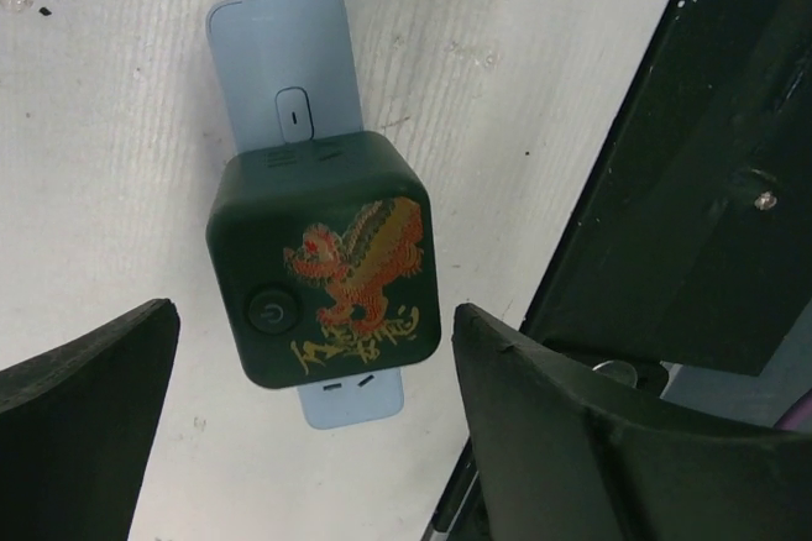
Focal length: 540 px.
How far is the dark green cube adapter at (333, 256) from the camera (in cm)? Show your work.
Physical size ≈ 5.4 cm
Edge pixels: (217, 278), (431, 239)
Apparent size = √((431 − 217)² + (278 − 239)²) = 218 px
Depth = focal length × physical size ÷ apparent size = 540 × 5.4 ÷ 218 = 13.4 cm
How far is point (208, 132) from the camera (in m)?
0.20
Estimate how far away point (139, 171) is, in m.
0.21
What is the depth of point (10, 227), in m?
0.21
